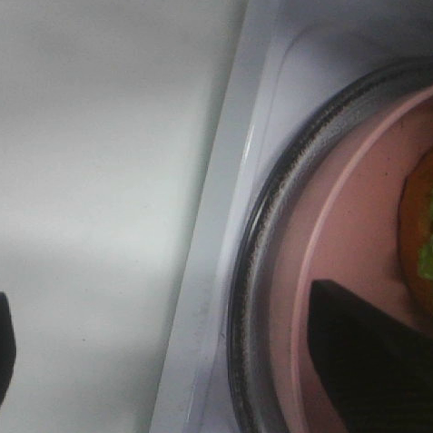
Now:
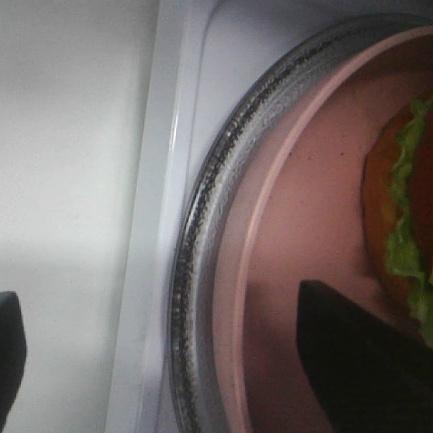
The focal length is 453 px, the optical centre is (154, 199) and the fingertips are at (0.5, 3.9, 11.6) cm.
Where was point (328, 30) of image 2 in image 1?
[386, 68]
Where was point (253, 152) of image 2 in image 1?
[313, 166]
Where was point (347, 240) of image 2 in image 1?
[381, 249]
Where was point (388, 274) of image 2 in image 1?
[420, 278]
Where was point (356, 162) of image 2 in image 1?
[397, 182]
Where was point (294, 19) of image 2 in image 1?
[358, 54]
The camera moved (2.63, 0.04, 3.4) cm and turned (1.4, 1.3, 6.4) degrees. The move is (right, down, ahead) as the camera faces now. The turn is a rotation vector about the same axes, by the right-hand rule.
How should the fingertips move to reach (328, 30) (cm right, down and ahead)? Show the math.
Match in image 1: (386, 68)
Lens distortion: small
Corrected for the turn = (386, 68) rotated by (-1.4, -1.3, -6.4) degrees = (356, 57)
Parallax in x = 356 − 328 = 28 px
Pixels from centre = 356 − 154 = 202 px
Depth = (focal length × move right − pixels from centre × move ahead) / parallax = (453 × 2.63 − 202 × 3.4) / 28 = (1191.39 − 686.8) / 28 = 504.59 / 28 = 18.0 cm
Right of the camera ≈ 6.8 cm
Down from the camera ≈ -6.6 cm
Offset = (right, down, depth) − fingertips = (6.8, -6.6, 18.0) − (0.5, 3.9, 11.6) = (6.3, -10.5, 6.4) cm
Between the fingers? no
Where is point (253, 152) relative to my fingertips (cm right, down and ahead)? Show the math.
Match in image 1: (313, 166)
Lens distortion: small
Corrected for the turn = (313, 166) rotated by (-1.4, -1.3, -6.4) degrees = (297, 161)
Parallax in x = 297 − 253 = 44 px
Pixels from centre = 297 − 154 = 143 px
Depth = (focal length × move right − pixels from centre × move ahead) / parallax = (453 × 2.63 − 143 × 3.4) / 44 = (1191.39 − 486.2) / 44 = 705.19 / 44 = 16.0 cm
Right of the camera = (x − centre x) × depth / focal length = (253 − 154) × 16.0 / 453 = 3.5 cm
Down from the camera = (y − centre y) × depth / focal length = (152 − 199) × 16.0 / 453 = -1.7 cm
Offset = (right, down, depth) − fingertips = (3.5, -1.7, 16.0) − (0.5, 3.9, 11.6) = (3.0, -5.6, 4.4) cm
Between the fingers? no
